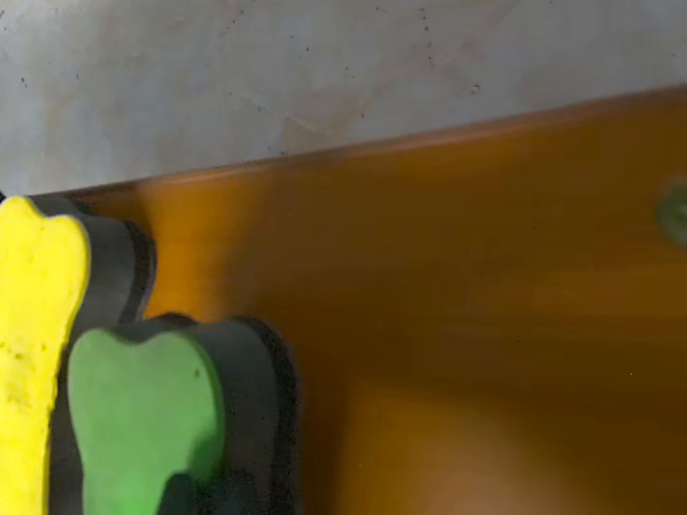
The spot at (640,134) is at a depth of 102 mm.
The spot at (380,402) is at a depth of 122 mm.
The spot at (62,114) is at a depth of 382 mm.
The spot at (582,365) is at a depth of 107 mm.
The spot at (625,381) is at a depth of 105 mm.
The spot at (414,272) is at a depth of 118 mm.
